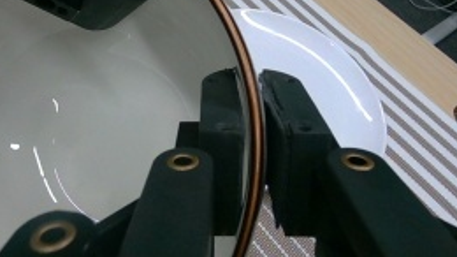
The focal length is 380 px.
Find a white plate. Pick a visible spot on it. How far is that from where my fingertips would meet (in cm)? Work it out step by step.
Where the fingertips would meet: at (245, 97), depth ≈ 11.2 cm
White plate: at (292, 50), depth ≈ 39.2 cm
Ahead = object depth - fingertip depth = 39.2 - 11.2 = 28.0 cm
Right of the fingertips ≈ 7.0 cm
Down from the fingertips ≈ -3.2 cm
Distance = √(ahead² + right² + down²) = √(28.0² + 7.0² + (-3.2)²) = 29.0 cm
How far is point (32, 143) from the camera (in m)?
0.152
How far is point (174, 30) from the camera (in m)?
0.119
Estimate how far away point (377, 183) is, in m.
0.061
